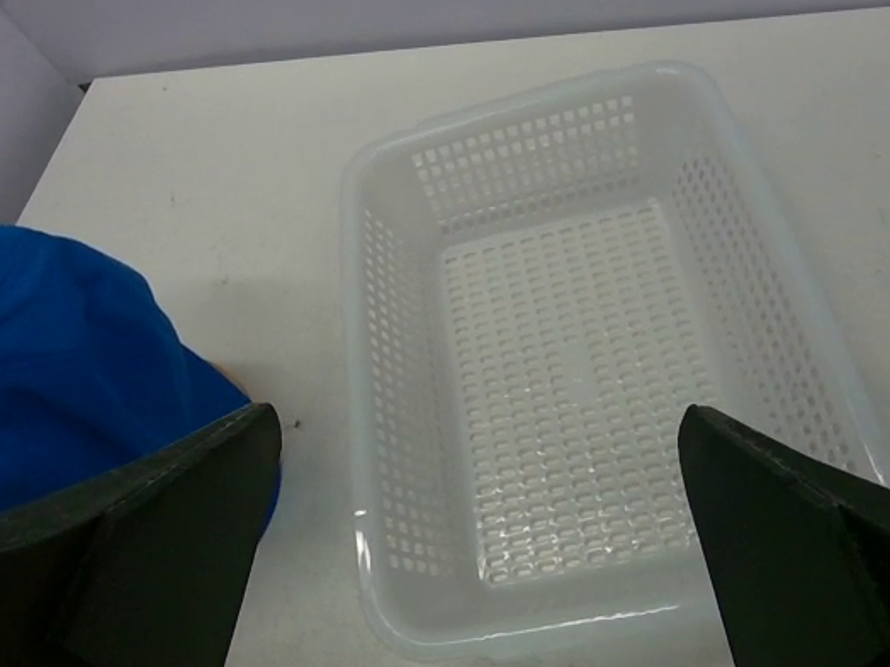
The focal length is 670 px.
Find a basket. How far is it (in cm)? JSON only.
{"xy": [574, 263], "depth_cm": 51.4}
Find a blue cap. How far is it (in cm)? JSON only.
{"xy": [68, 379], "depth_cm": 33.7}
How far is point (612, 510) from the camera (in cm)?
42.3
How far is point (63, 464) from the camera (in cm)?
34.1
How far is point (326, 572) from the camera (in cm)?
45.2
